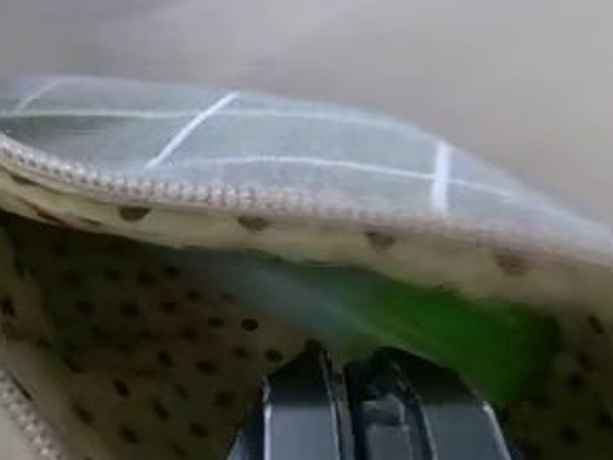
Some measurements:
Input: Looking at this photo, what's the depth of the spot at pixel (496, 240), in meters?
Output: 0.074 m.
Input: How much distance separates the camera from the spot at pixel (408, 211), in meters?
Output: 0.076 m.
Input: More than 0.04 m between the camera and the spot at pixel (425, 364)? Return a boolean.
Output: True
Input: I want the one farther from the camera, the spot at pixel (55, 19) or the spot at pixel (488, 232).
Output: The spot at pixel (55, 19).
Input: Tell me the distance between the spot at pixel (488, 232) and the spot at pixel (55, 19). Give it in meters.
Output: 0.257 m.
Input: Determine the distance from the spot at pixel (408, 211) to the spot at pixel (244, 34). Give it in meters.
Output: 0.212 m.
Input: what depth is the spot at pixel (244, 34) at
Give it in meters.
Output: 0.276 m.
